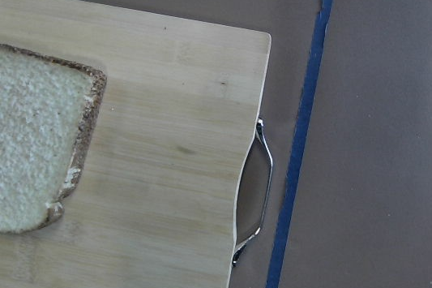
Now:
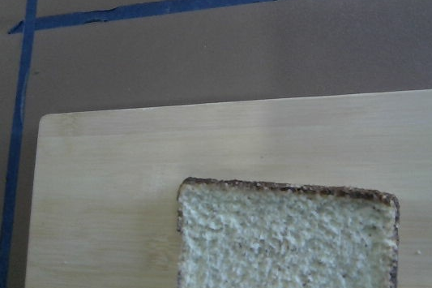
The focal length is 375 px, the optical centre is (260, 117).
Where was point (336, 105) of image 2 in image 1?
[85, 8]
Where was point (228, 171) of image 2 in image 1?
[5, 39]
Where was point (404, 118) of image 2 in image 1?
[125, 26]
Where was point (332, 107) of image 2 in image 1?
[82, 9]
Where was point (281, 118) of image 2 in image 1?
[47, 9]
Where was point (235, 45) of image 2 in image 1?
out of view
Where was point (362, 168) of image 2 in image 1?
[92, 53]
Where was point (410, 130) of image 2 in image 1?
[126, 35]
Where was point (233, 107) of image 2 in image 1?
out of view
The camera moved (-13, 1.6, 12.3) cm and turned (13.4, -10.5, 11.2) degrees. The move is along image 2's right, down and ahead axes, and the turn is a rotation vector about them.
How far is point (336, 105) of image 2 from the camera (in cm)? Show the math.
In image 1: (85, 8)
Lens distortion: small
Corrected for the turn = (85, 8) rotated by (-13.4, 10.5, -11.2) degrees = (159, 128)
Shift in x = 159 - 336 = -177 px
Pixels from centre = 159 - 260 = -101 px
Depth = (focal length · move right - pixels from centre · move ahead) / shift = (375 · (-13) - (-101) · 12.3) / (-177) = (-4875 - (-1242.3)) / (-177) = -3632.7 / (-177) = 20.5 cm
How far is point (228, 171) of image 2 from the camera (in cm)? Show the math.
In image 1: (5, 39)
Lens distortion: small
Corrected for the turn = (5, 39) rotated by (-13.4, 10.5, -11.2) degrees = (95, 170)
Shift in x = 95 - 228 = -133 px
Pixels from centre = 95 - 260 = -165 px
Depth = (focal length · move right - pixels from centre · move ahead) / shift = (375 · (-13) - (-165) · 12.3) / (-133) = (-4875 - (-2029.5)) / (-133) = -2845.5 / (-133) = 21.4 cm
